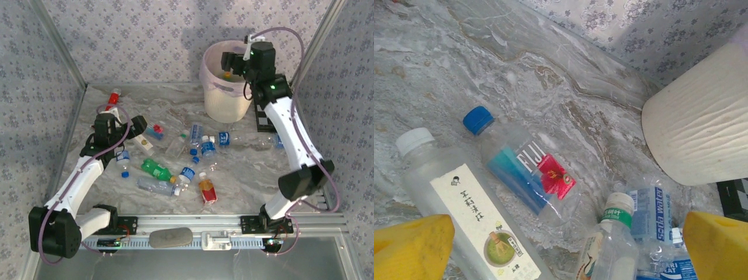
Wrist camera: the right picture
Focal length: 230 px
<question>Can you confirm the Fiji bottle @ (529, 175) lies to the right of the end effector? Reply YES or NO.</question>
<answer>NO</answer>
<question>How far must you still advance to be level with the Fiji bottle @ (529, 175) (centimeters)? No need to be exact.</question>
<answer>14 centimeters.</answer>
